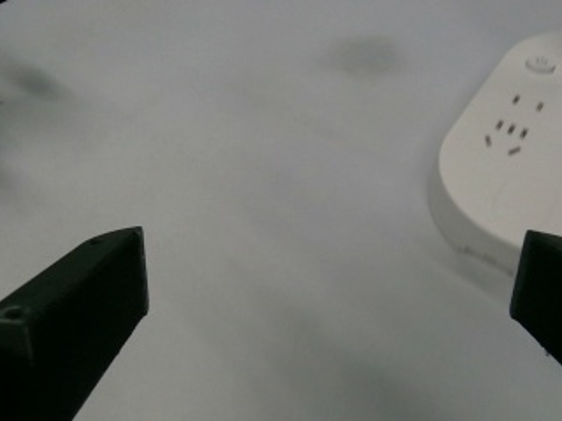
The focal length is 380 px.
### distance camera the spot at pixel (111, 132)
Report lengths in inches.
The depth is 11.5 in.

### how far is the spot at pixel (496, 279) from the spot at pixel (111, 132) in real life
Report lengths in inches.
About 10.8 in, straight-line.

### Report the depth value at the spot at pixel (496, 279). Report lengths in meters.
0.185 m.

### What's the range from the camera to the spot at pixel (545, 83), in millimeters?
Estimated at 213 mm.

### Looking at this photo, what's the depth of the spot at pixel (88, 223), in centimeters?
Around 24.6 cm.

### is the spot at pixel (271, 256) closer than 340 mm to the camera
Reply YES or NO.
YES

